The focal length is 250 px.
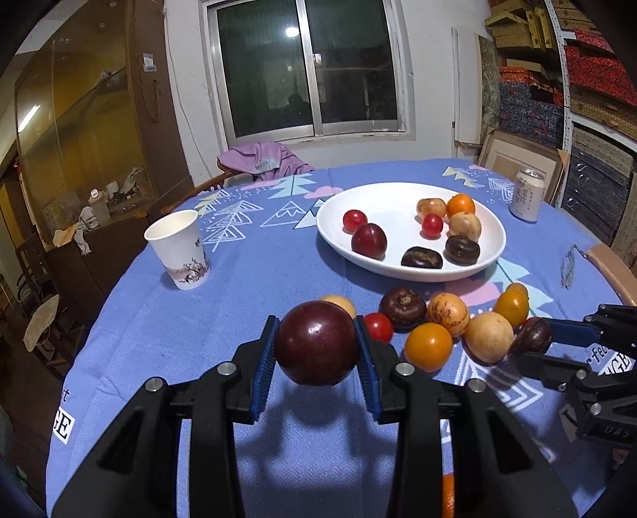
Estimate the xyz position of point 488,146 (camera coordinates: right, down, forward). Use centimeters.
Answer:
(110.2, -74.0, 113.0)

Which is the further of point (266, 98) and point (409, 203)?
point (266, 98)

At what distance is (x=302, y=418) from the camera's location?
0.147 m

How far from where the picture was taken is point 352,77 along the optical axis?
1.153m

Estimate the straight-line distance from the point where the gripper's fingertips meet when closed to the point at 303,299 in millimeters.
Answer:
118

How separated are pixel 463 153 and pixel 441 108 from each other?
0.336m

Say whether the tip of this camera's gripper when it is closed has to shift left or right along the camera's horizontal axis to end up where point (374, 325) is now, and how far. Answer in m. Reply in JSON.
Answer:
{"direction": "right", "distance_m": 0.045}

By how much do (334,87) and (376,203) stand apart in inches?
48.79

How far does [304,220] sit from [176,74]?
135.5 cm

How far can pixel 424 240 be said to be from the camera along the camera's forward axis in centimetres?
29.4

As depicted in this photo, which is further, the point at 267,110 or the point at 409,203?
the point at 267,110

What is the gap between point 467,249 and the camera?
230 mm

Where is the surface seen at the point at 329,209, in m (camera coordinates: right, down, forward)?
(0.021, -0.076, 0.344)

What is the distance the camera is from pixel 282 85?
1166 millimetres

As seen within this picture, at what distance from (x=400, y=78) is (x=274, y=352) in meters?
1.640

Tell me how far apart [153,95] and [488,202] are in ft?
4.537

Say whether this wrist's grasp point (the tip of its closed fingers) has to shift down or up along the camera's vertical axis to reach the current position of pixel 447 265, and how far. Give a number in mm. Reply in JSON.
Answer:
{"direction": "up", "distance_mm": 32}

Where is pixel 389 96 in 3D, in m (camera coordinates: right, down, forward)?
(0.469, -1.035, 1.220)

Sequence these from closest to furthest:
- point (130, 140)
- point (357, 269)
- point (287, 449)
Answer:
1. point (287, 449)
2. point (357, 269)
3. point (130, 140)

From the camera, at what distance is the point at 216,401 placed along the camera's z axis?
0.061 meters

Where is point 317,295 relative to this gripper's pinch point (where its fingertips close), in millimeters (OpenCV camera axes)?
(3, -2, 119)

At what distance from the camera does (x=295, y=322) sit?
9.8 centimetres

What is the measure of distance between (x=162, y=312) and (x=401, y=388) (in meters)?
0.272

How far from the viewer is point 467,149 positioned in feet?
4.136

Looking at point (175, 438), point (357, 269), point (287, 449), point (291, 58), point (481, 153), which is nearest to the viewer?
point (175, 438)

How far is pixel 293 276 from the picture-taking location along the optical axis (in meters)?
0.278

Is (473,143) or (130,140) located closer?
(130,140)
